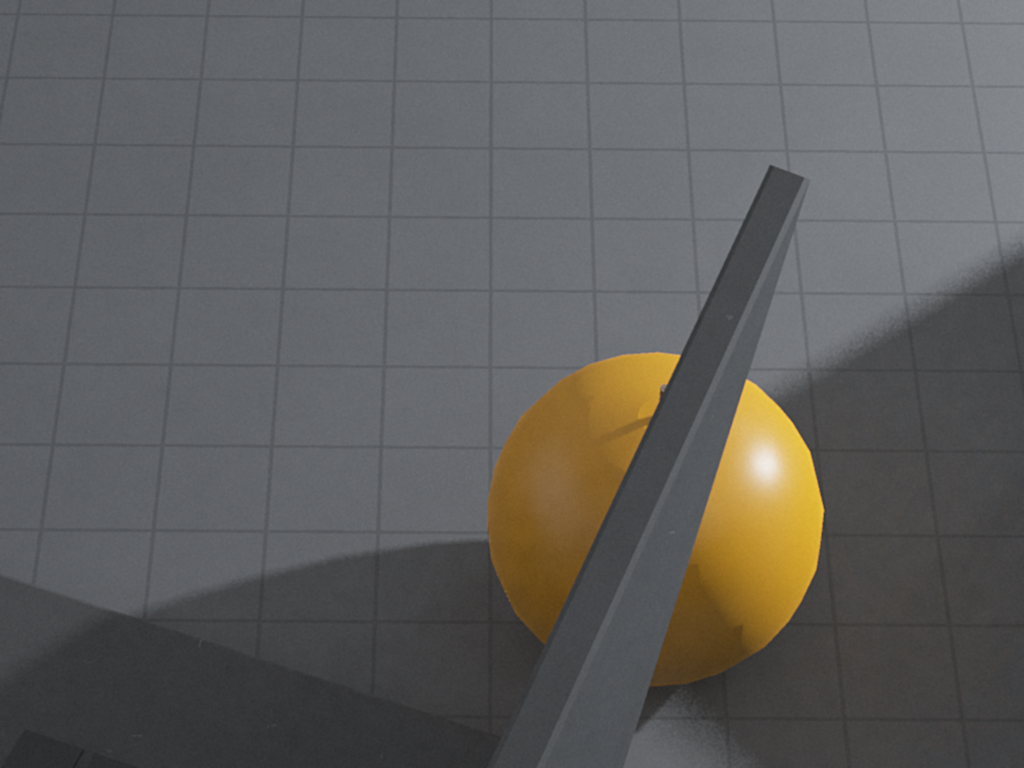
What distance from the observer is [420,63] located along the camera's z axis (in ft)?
2.865

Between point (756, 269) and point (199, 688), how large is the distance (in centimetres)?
24.8

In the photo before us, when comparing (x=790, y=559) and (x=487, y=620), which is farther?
(x=487, y=620)

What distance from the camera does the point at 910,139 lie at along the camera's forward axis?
0.853 meters

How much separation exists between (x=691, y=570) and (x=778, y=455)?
3.8cm

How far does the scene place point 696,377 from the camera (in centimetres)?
48.6

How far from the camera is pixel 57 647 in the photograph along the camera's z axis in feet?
2.315

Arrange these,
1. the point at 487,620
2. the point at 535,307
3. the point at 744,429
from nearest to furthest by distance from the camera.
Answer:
the point at 744,429
the point at 487,620
the point at 535,307

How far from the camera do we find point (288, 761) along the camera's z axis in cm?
68.4

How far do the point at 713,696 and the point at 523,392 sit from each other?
0.373 feet

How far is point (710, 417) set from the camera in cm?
50.2

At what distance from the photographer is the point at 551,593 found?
675mm

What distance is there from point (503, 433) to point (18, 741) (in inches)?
6.45

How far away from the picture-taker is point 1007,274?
32.11 inches

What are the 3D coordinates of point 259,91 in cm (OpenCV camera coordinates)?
(-7.8, -9.0, 86.3)

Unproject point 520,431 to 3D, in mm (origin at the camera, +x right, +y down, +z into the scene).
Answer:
(2, 12, 691)

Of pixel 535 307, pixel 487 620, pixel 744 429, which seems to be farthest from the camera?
pixel 535 307

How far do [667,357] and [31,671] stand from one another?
6.96 inches

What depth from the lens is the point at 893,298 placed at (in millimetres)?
808

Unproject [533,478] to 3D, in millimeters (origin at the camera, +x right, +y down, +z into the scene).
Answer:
(5, 23, 677)

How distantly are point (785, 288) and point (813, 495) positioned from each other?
135mm
